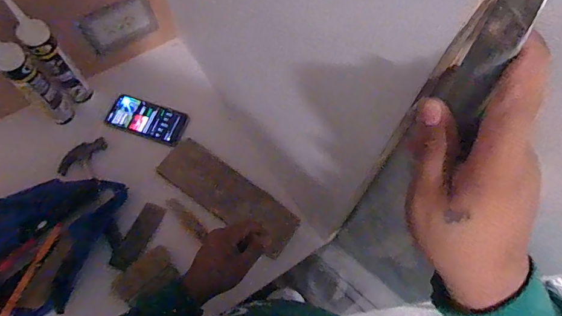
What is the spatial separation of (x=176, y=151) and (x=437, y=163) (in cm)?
63.8

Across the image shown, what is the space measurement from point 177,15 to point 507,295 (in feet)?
2.700

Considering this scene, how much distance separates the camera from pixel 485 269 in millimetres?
231

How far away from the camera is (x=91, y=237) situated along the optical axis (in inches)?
27.40

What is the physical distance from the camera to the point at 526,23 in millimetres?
184

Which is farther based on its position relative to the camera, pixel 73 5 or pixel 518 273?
pixel 73 5

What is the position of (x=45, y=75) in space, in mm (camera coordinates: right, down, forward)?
(-440, -155, 716)

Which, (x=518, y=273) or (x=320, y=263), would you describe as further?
(x=320, y=263)

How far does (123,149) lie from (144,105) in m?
0.110

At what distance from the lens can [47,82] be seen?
729 mm

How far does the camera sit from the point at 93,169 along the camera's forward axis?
0.751m

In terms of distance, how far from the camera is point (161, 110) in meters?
0.826

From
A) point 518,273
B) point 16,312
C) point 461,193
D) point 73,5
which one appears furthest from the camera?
point 73,5

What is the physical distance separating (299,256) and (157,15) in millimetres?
593

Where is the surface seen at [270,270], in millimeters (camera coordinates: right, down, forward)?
(-20, 210, 713)

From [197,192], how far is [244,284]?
20.2cm

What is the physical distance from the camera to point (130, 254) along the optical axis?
71.1 centimetres

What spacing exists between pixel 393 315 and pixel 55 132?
2.501 feet

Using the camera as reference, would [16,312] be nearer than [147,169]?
Yes

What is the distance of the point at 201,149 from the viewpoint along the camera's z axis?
795 millimetres

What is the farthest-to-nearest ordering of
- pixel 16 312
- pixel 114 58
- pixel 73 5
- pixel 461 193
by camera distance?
1. pixel 114 58
2. pixel 73 5
3. pixel 16 312
4. pixel 461 193

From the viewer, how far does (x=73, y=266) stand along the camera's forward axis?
676mm

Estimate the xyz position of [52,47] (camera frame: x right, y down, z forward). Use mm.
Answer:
(-409, -198, 685)
